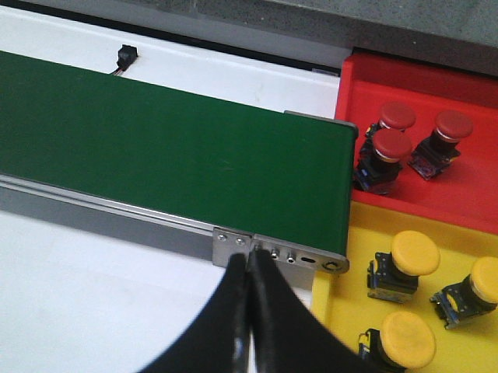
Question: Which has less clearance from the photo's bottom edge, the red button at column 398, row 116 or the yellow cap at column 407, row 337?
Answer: the yellow cap

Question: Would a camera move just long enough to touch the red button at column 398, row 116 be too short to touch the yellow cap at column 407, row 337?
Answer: no

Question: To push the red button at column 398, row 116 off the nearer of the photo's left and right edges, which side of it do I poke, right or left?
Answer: left

